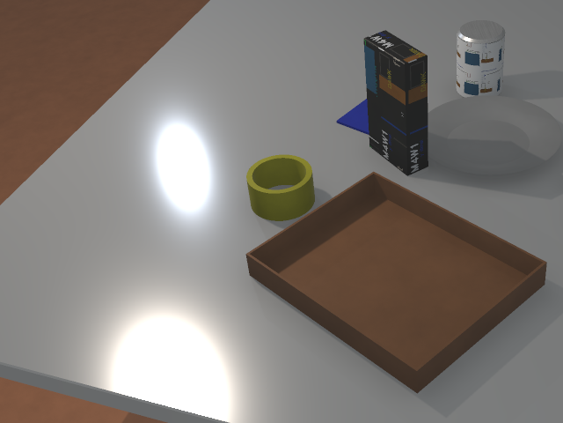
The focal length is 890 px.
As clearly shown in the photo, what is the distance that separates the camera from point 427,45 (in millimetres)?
1591

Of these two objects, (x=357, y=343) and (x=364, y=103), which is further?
(x=364, y=103)

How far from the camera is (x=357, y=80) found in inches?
59.81

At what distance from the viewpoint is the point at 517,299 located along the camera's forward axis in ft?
3.439

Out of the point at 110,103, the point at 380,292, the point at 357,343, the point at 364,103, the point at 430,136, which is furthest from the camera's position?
the point at 110,103

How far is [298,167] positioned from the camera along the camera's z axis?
1.272 metres

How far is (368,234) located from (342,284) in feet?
0.329

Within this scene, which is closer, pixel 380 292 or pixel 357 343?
pixel 357 343

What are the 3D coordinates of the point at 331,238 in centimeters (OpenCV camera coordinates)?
(6.7, 3.6, 119.3)

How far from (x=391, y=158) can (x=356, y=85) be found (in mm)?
244

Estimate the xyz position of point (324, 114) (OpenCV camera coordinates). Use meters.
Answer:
(0.069, -0.158, 1.446)

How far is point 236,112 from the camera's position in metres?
1.479

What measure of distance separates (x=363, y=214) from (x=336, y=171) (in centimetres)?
11.6

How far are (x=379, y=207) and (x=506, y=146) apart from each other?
9.12 inches

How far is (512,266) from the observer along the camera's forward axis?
3.638ft

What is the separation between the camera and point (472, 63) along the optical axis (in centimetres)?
138.4

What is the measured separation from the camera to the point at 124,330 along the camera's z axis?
1103mm

